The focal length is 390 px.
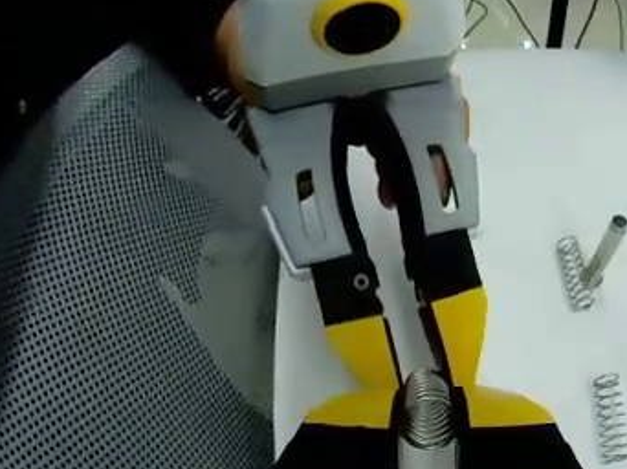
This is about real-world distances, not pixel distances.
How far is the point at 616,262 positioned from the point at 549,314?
0.070 meters

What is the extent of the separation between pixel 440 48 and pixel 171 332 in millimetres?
195

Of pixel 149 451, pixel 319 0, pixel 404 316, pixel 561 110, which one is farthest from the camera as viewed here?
pixel 561 110

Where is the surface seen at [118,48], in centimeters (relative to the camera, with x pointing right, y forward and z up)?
(-12.7, 19.7, 10.7)

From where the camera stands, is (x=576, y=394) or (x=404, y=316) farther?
(x=404, y=316)

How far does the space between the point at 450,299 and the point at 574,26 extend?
9.486 feet

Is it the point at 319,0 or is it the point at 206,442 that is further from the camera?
the point at 206,442

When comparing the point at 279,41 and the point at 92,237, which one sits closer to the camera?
the point at 279,41

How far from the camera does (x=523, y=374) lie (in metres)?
0.181

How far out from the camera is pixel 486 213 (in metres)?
0.262

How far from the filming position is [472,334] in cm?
12.5

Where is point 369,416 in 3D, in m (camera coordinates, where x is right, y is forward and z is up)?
(0.012, 0.092, -0.047)

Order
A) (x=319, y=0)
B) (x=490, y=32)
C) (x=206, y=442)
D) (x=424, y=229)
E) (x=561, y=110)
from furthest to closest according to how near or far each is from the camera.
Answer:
(x=490, y=32) → (x=561, y=110) → (x=206, y=442) → (x=424, y=229) → (x=319, y=0)

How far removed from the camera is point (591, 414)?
15.3cm

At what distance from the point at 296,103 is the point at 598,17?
3.355 meters

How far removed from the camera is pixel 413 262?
0.139m

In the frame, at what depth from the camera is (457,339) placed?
125 mm

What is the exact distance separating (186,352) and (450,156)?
17.9 cm

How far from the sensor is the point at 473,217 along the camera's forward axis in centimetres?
13.2

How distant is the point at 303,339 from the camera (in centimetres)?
23.6

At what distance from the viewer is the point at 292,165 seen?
13.6cm

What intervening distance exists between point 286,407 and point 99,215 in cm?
14.6

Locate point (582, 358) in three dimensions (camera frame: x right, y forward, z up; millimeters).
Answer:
(149, 175, -75)
